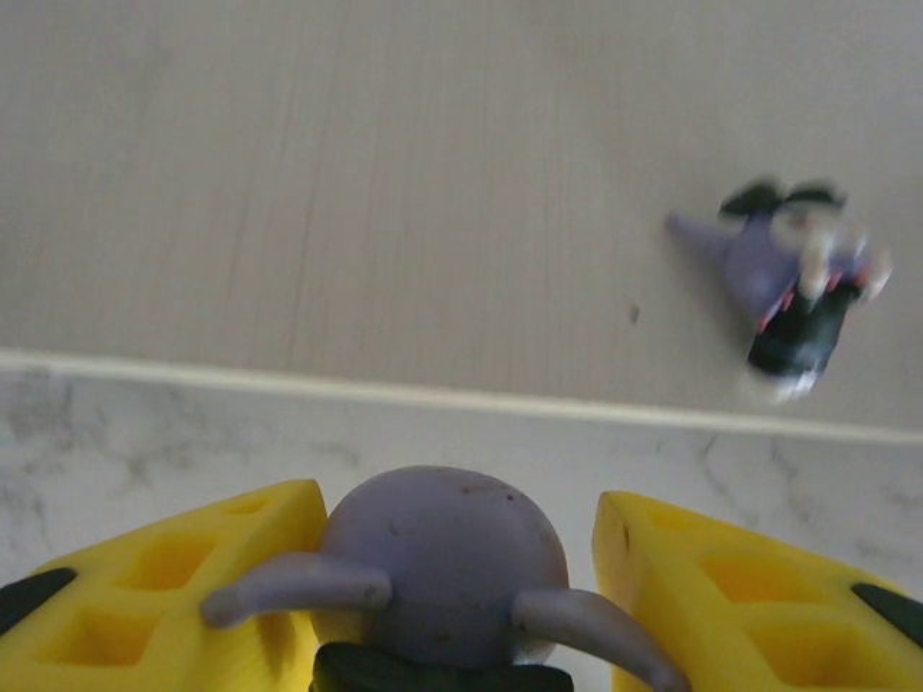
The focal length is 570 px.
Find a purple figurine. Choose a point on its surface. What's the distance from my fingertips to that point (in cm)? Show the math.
Where the fingertips would meet: pixel (465, 519), depth ≈ 9.5 cm
Purple figurine: pixel (796, 265), depth ≈ 14.5 cm
Forward = object depth − fingertip depth = 14.5 − 9.5 = 5.0 cm
Right of the fingertips ≈ 8.6 cm
Down from the fingertips ≈ -5.0 cm
Total distance = √(forward² + right² + down²) = √(5.0² + 8.6² + (-5.0)²) = 11.1 cm
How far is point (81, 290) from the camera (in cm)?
13.3
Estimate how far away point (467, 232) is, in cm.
16.0
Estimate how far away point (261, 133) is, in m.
0.154
